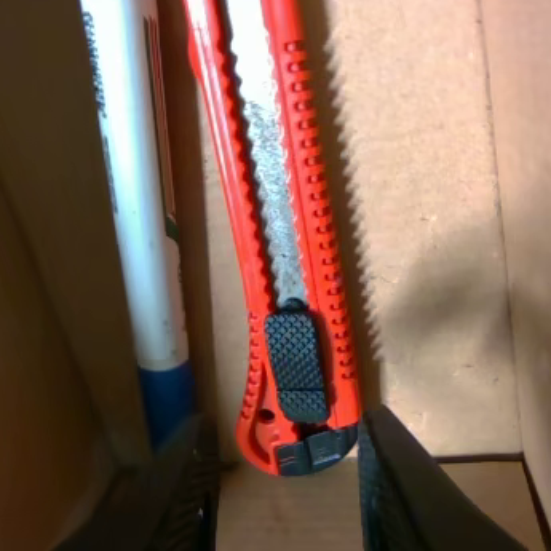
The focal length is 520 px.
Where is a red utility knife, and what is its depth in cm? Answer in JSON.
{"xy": [249, 58], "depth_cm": 11.3}
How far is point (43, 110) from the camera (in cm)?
13.1
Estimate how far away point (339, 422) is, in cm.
13.6
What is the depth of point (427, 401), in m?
0.142
